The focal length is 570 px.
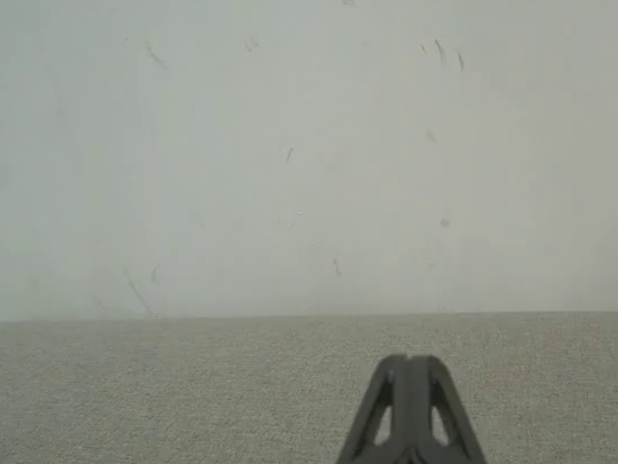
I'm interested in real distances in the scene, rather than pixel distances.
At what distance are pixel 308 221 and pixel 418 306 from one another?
0.15m

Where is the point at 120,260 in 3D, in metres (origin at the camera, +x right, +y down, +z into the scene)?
(-0.222, 0.037, 0.725)

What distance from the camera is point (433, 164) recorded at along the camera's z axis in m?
0.55

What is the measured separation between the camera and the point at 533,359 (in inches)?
14.15

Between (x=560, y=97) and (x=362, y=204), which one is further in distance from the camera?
(x=362, y=204)

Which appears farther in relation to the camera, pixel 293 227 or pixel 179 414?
pixel 293 227

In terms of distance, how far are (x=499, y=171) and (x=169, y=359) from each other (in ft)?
1.11

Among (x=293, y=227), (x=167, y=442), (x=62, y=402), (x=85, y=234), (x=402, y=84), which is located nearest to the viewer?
(x=167, y=442)

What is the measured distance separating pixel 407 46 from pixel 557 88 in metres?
0.14

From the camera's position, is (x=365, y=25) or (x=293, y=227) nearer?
(x=365, y=25)

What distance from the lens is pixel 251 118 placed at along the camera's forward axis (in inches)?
23.51

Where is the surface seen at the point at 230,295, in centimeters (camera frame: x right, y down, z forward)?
(-9.2, 7.6, 69.2)

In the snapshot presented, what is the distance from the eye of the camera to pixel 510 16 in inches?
18.90

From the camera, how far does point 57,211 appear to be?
2.378 feet

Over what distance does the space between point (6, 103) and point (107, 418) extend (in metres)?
0.45

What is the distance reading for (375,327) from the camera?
1.481 feet

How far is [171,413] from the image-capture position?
373 mm

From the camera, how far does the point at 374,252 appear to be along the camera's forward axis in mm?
609

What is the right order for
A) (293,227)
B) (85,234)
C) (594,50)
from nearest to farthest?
(594,50), (293,227), (85,234)

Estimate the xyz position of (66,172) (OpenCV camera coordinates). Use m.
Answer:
(-0.267, -0.063, 0.698)

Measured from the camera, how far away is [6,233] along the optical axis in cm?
76.5

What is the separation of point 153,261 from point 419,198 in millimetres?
330

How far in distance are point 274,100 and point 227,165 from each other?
90mm
